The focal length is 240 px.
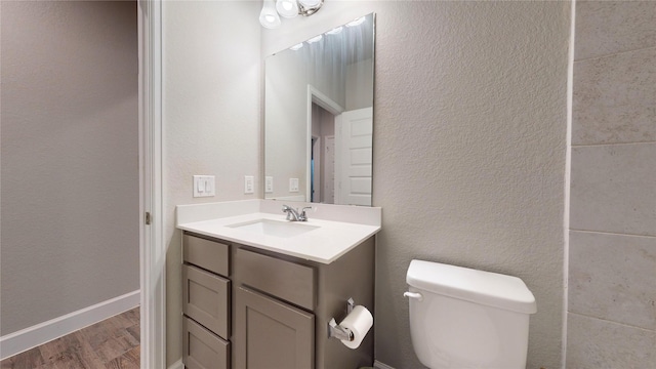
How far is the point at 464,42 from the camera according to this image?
1075 mm

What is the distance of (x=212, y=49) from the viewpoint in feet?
4.75

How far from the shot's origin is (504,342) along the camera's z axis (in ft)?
2.74

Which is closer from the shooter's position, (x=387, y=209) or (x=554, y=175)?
(x=554, y=175)

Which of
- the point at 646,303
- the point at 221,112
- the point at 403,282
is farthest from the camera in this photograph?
the point at 221,112

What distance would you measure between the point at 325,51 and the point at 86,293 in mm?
2417

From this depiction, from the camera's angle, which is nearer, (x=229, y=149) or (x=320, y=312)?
(x=320, y=312)

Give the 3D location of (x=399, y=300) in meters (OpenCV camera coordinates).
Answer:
(0.37, 0.60, 1.23)

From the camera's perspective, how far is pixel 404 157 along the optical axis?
3.99ft

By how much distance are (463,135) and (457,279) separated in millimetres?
622

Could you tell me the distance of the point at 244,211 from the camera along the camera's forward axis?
1617mm

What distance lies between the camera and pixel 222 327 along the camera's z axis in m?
1.09

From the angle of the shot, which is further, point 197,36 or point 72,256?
point 72,256

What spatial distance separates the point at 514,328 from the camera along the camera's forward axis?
82cm

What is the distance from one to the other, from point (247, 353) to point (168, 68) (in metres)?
1.43

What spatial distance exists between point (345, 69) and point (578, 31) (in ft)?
3.15

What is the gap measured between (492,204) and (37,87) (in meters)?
2.70

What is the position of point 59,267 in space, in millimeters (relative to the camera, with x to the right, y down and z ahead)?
(-1839, 566, 1626)

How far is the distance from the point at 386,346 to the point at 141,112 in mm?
1747

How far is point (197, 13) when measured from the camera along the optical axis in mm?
1366

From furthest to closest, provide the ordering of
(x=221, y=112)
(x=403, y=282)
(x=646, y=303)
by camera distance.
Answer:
(x=221, y=112) > (x=403, y=282) > (x=646, y=303)

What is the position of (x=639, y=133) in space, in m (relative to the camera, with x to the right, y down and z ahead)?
(1.02, -0.17, 0.77)

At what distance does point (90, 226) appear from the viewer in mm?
1765
